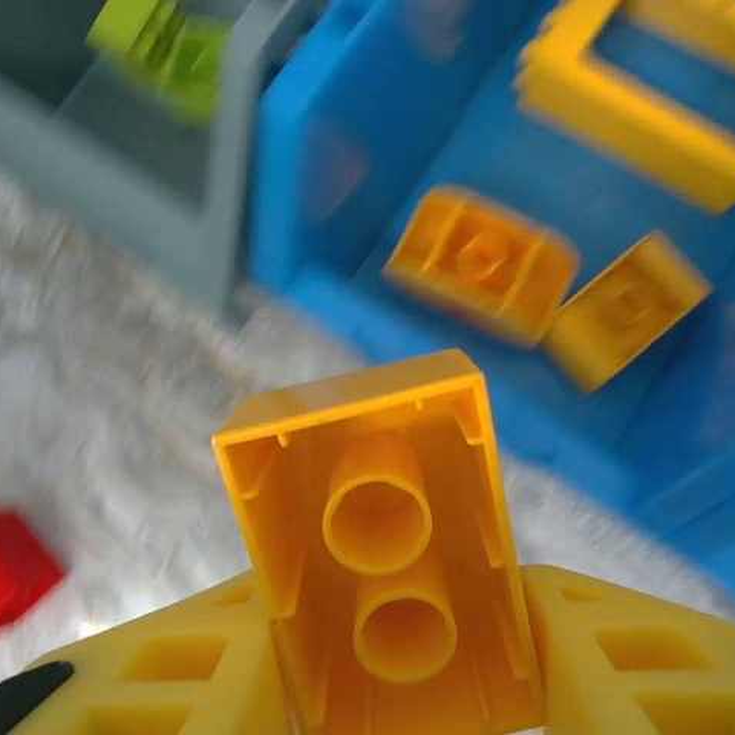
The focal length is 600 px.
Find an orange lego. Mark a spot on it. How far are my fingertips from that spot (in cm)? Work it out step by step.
Where the fingertips would meet: pixel (414, 594), depth ≈ 9.3 cm
Orange lego: pixel (475, 259), depth ≈ 20.8 cm
Forward = object depth − fingertip depth = 20.8 − 9.3 = 11.5 cm
Right of the fingertips ≈ 2.2 cm
Down from the fingertips ≈ -7.3 cm
Straight-line distance = √(forward² + right² + down²) = √(11.5² + 2.2² + (-7.3)²) = 13.8 cm
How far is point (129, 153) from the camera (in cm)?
26.4
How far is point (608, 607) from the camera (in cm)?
7.4
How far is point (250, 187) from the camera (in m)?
0.172
